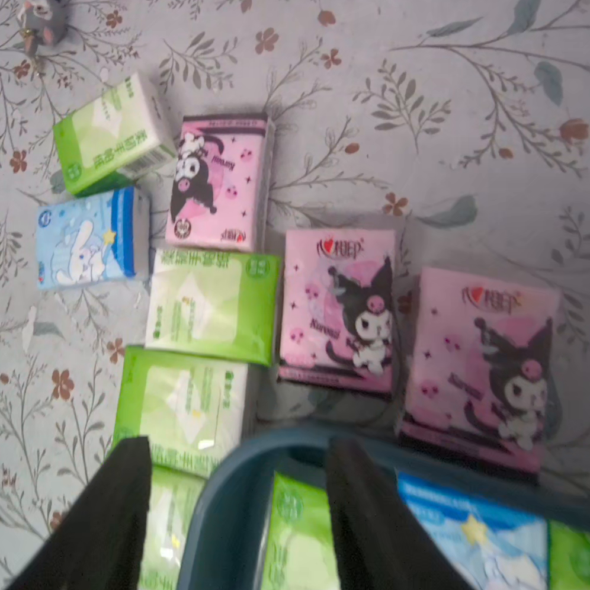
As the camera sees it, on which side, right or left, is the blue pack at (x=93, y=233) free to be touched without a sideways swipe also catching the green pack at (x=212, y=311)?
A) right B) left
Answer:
B) left
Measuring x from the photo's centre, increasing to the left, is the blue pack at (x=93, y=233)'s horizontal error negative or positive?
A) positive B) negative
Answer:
A) positive
